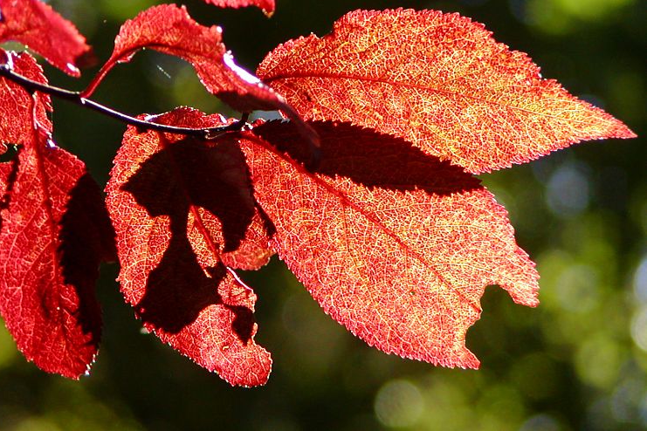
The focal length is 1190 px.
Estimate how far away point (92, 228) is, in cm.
19.9
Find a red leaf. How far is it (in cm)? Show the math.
Position in the image: (433, 88)
Edge pixels: (273, 51), (632, 135)
Size in the image = sqrt((632 - 273)^2 + (135 - 51)^2) = 369 px
Actual size: about 6.0 cm
Depth = focal length * actual size / size in the image = 1190 * 6.0 / 369 = 19.3 cm
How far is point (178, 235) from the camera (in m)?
0.204
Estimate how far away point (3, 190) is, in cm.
20.4
